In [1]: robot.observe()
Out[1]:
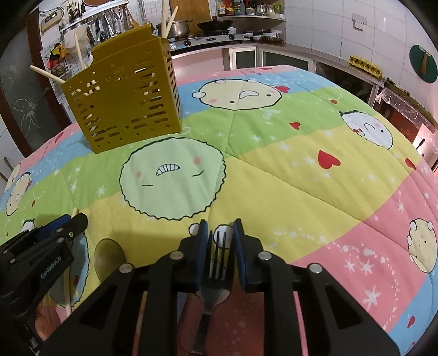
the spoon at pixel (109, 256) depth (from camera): 109 millimetres
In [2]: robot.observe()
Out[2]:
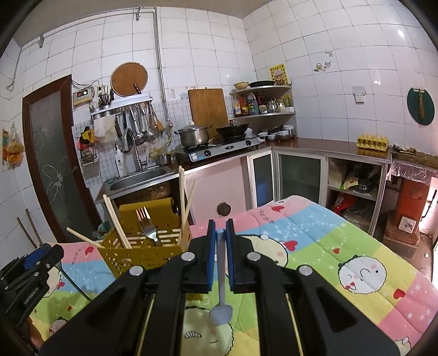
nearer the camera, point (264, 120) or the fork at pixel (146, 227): the fork at pixel (146, 227)
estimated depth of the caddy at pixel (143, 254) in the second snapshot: 204 millimetres
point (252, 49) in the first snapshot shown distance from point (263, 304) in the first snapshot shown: 1624 millimetres
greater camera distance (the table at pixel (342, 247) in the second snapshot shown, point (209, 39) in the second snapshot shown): point (209, 39) in the second snapshot shown
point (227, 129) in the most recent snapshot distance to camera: 1465 millimetres
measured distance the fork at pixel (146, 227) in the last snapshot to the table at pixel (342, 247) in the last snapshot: 374 millimetres
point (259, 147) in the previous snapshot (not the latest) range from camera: 172 millimetres
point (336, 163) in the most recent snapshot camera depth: 1100 millimetres
